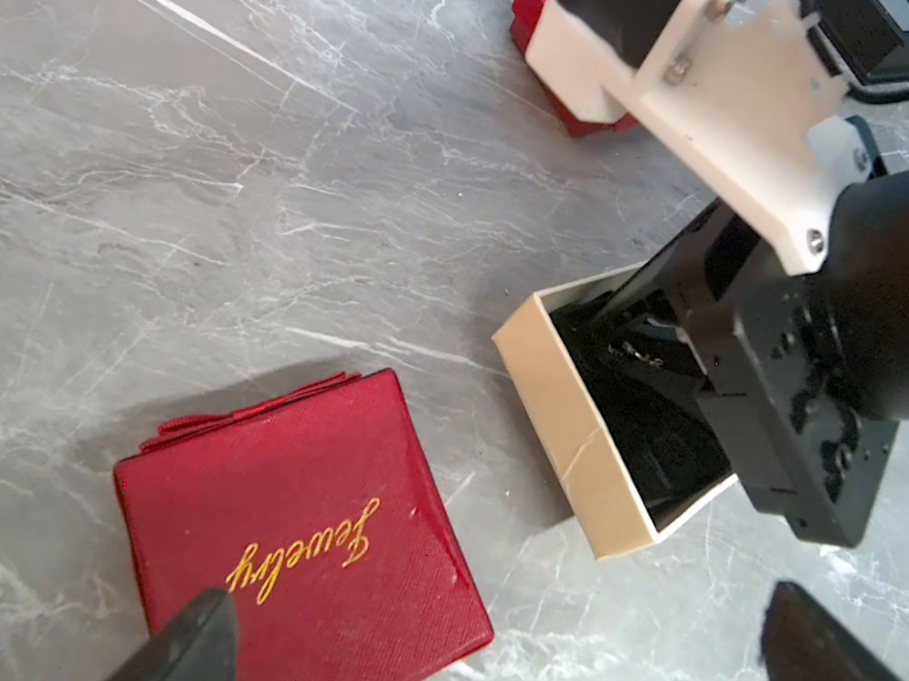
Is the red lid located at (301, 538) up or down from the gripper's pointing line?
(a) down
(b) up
(a)
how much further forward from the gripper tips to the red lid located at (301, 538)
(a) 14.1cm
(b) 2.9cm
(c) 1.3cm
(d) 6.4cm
(d)
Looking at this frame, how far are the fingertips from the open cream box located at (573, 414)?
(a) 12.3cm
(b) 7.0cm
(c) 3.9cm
(a)
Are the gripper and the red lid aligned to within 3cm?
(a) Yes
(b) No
(b)
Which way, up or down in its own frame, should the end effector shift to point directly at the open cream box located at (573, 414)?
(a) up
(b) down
(b)
